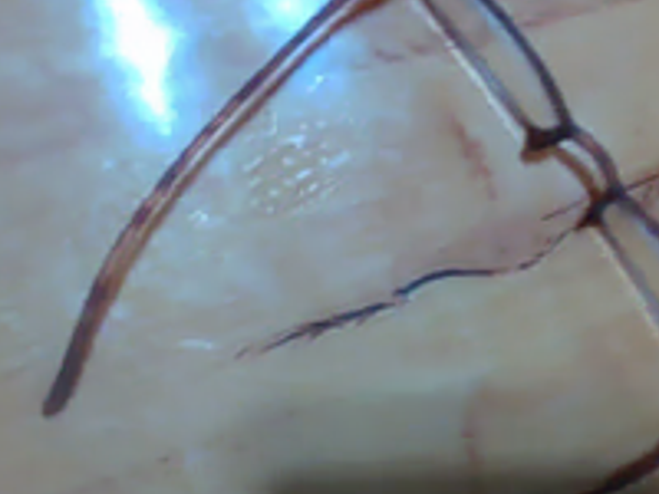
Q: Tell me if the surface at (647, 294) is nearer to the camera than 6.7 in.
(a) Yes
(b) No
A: b
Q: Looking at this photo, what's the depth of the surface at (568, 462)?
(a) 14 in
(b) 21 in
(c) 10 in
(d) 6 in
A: a
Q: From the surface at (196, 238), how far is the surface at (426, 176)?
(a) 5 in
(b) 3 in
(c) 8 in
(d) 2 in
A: d
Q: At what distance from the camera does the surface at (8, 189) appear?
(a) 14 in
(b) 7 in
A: a
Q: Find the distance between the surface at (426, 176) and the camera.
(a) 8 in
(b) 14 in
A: b
